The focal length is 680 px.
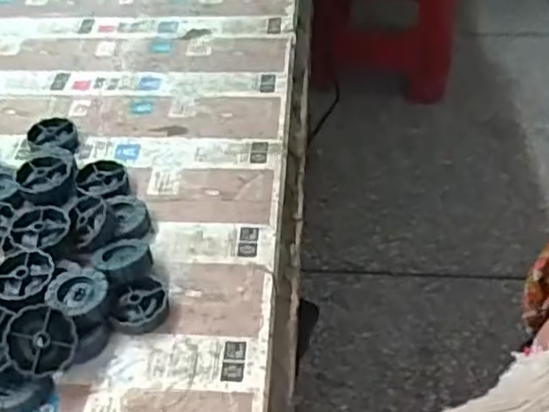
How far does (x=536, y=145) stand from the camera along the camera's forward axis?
4.916ft

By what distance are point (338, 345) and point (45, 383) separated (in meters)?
0.853

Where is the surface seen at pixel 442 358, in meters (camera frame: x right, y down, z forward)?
(0.288, 0.261, 1.168)

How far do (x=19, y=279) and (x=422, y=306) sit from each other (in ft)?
3.083

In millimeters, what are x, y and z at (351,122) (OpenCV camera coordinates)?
(161, -174, 1413)

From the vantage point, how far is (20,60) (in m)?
0.621

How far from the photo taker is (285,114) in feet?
1.819

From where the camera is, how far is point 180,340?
0.409m

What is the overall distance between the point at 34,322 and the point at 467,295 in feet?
3.321

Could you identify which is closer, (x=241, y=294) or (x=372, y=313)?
(x=241, y=294)

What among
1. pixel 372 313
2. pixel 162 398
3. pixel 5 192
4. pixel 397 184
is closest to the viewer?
pixel 162 398

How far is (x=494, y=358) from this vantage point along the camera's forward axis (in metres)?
1.185

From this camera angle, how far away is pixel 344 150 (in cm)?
143.2

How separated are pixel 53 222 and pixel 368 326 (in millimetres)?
849

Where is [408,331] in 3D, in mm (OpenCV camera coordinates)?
(237, 222, 1206)

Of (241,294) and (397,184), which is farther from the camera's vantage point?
(397,184)

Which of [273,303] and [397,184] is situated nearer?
[273,303]

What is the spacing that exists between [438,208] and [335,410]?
1.549 ft

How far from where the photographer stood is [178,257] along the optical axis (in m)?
0.456

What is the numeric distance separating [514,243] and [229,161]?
3.201 ft

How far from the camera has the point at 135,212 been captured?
0.473 m

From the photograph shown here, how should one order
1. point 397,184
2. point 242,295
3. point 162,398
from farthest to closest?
point 397,184 > point 242,295 > point 162,398

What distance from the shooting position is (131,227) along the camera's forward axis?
18.15 inches
